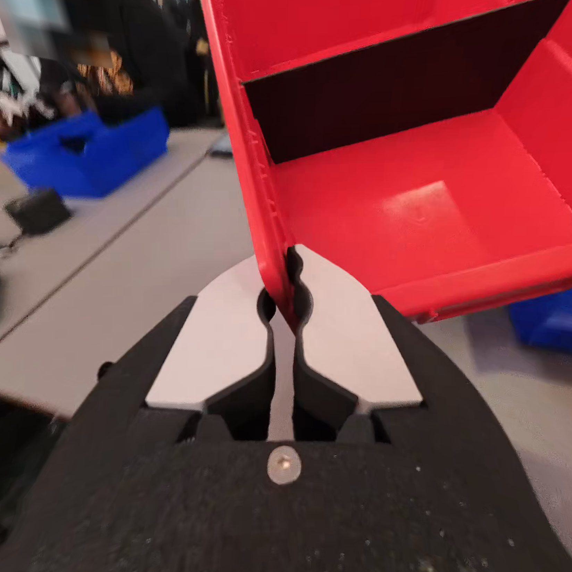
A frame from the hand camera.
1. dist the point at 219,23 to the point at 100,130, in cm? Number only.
80
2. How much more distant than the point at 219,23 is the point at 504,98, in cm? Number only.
5
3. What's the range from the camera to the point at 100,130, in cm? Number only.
74
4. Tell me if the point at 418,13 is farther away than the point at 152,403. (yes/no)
Yes.
